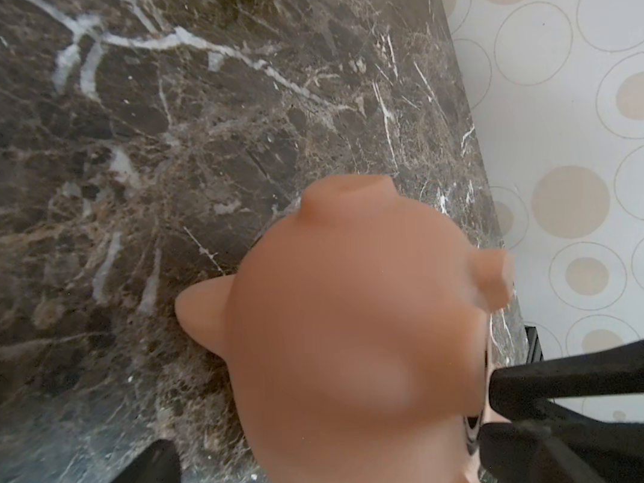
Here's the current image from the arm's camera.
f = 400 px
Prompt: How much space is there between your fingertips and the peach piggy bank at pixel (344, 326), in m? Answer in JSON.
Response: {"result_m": 0.030}

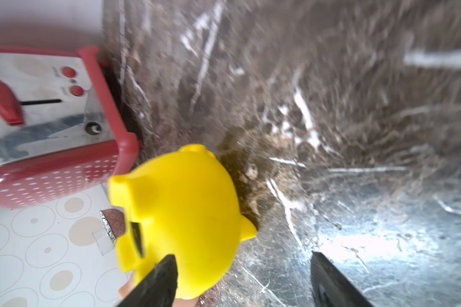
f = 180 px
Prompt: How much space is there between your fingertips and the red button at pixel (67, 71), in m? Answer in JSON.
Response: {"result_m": 0.353}

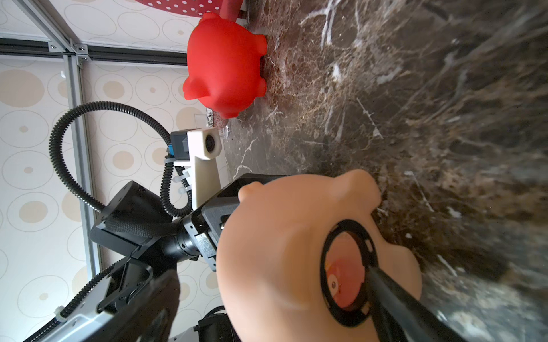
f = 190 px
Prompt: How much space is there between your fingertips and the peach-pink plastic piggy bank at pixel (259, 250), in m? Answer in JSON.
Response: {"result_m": 0.020}

